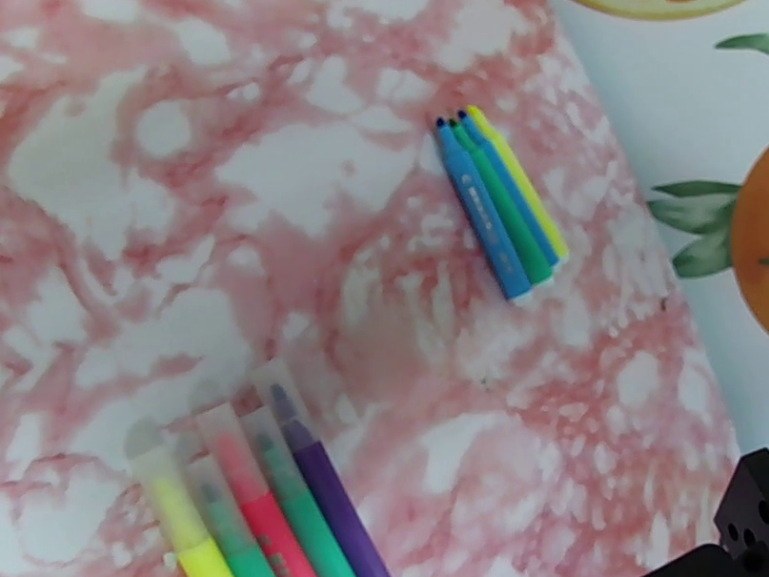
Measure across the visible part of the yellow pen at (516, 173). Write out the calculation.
Physical size ≈ 11.7 cm
Endpoints: (473, 105), (567, 254)
Apparent size = √((567 − 473)² + (254 − 105)²) = 176 px
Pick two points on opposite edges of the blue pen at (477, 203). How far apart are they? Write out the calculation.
Physical size ≈ 11.7 cm
Endpoints: (438, 118), (520, 296)
Apparent size = √((520 − 438)² + (296 − 118)²) = 196 px
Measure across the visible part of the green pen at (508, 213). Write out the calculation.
Physical size ≈ 10.5 cm
Endpoints: (466, 131), (544, 281)
Apparent size = √((544 − 466)² + (281 − 131)²) = 169 px
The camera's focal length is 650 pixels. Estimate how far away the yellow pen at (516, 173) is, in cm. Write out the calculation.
Distance from the camera = focal length × physical size ÷ apparent size = 650 × 11.7 ÷ 176 = 43.2 cm
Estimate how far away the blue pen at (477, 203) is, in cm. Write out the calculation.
Distance from the camera = focal length × physical size ÷ apparent size = 650 × 11.7 ÷ 196 = 38.8 cm
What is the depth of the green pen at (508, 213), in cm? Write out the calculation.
Distance from the camera = focal length × physical size ÷ apparent size = 650 × 10.5 ÷ 169 = 40.4 cm
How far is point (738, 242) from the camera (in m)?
0.631
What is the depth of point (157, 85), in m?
0.237
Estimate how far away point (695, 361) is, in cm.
61.7
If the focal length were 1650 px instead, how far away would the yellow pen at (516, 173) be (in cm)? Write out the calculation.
Distance from the camera = focal length × physical size ÷ apparent size = 1650 × 11.7 ÷ 176 = 109.7 cm
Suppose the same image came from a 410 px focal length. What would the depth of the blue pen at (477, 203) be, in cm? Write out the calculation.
Distance from the camera = focal length × physical size ÷ apparent size = 410 × 11.7 ÷ 196 = 24.5 cm
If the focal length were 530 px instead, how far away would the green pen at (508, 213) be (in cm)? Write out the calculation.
Distance from the camera = focal length × physical size ÷ apparent size = 530 × 10.5 ÷ 169 = 32.9 cm
